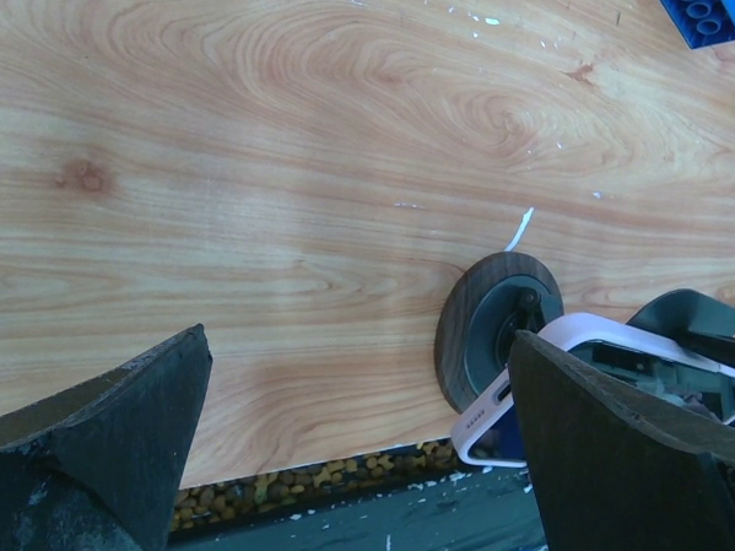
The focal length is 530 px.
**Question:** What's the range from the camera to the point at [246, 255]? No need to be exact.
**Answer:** 8 inches

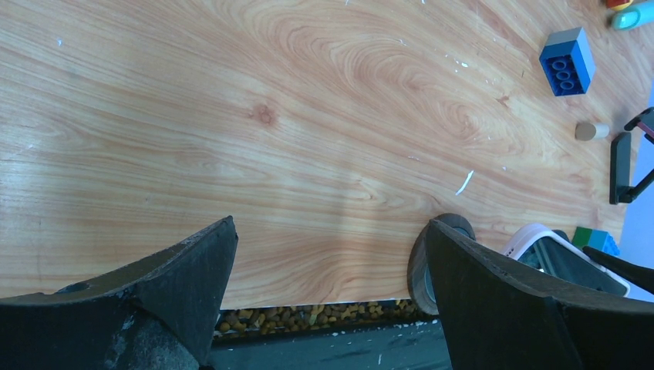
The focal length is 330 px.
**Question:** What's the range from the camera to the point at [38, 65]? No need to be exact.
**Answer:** 5 inches

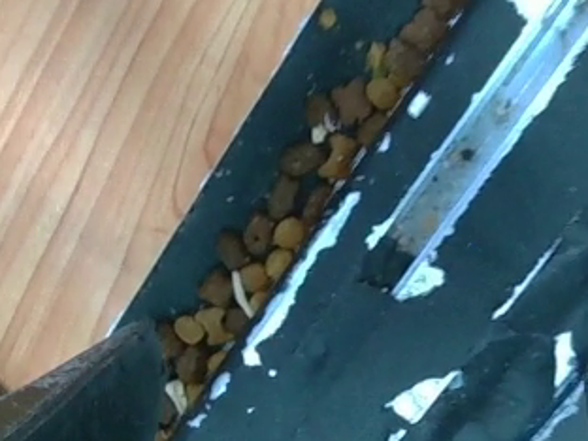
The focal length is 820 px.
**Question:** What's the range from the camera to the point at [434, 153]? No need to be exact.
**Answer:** 6 inches

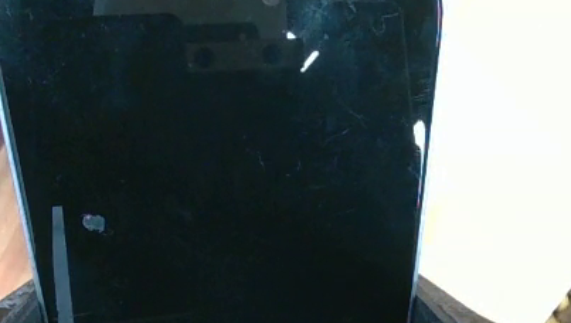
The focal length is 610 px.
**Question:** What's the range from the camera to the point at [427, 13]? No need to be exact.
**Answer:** 4 inches

